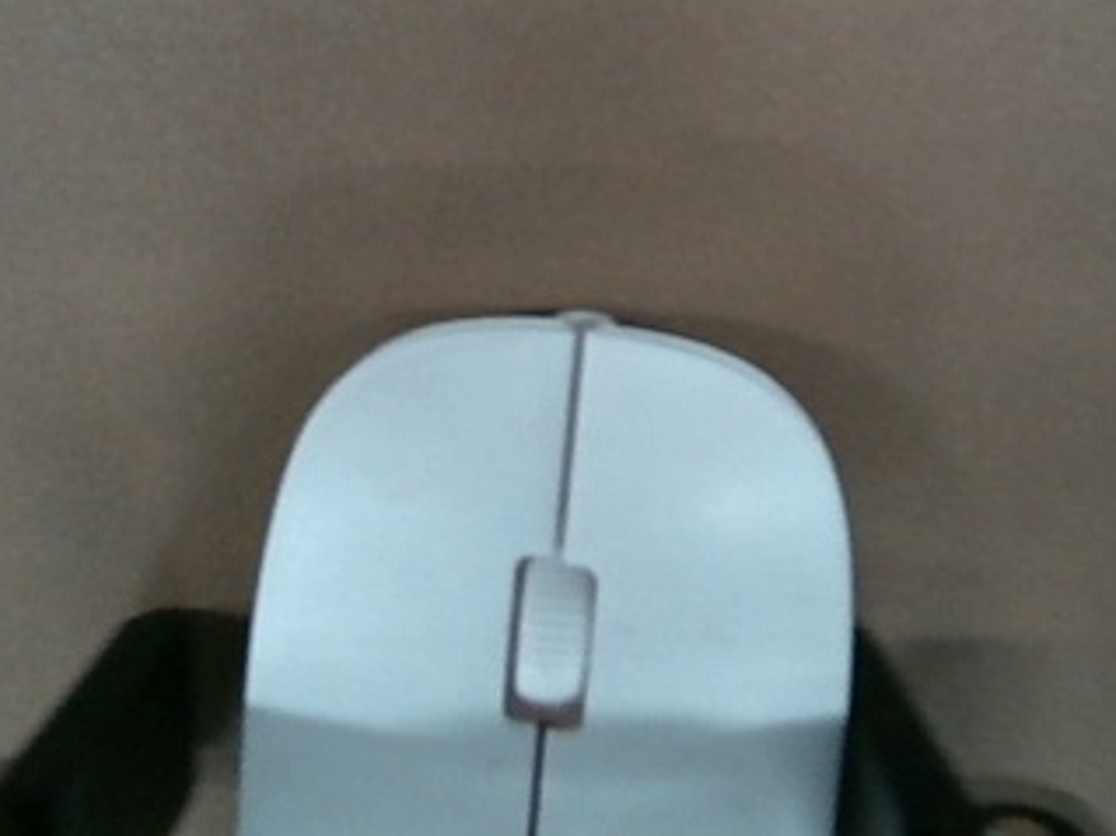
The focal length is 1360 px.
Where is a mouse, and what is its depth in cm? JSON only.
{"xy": [551, 666], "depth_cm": 12.2}
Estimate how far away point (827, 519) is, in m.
0.12
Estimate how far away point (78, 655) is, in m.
0.15
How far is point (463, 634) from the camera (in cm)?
12.2
